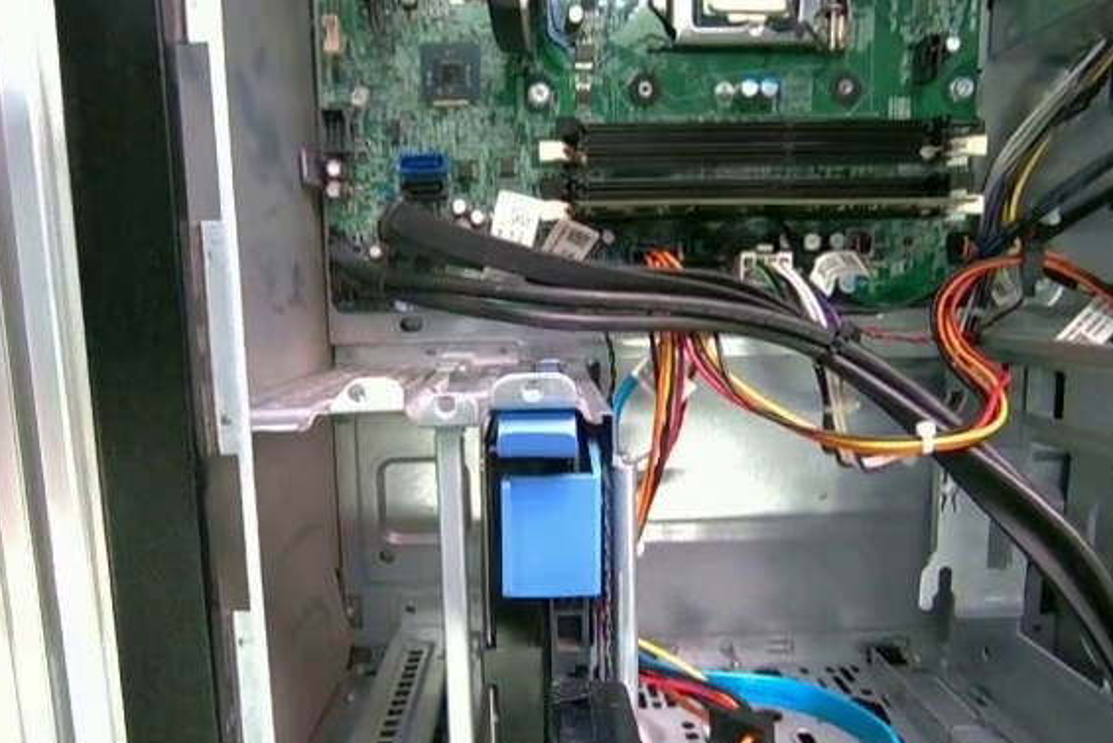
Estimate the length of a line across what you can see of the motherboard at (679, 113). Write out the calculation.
Physical span ≈ 24.1 cm
Opposite edges: (322, 113), (976, 113)
Span in the image = 976 − 322 = 654 px
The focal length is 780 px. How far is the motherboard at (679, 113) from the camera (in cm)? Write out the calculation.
Depth = focal length × physical span ÷ span in the image = 780 × 24.1 ÷ 654 = 28.7 cm
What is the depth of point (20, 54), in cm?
29.7
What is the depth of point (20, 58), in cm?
29.7
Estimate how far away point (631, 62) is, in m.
0.286
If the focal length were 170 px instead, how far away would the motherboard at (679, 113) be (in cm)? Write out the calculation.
Depth = focal length × physical span ÷ span in the image = 170 × 24.1 ÷ 654 = 6.3 cm
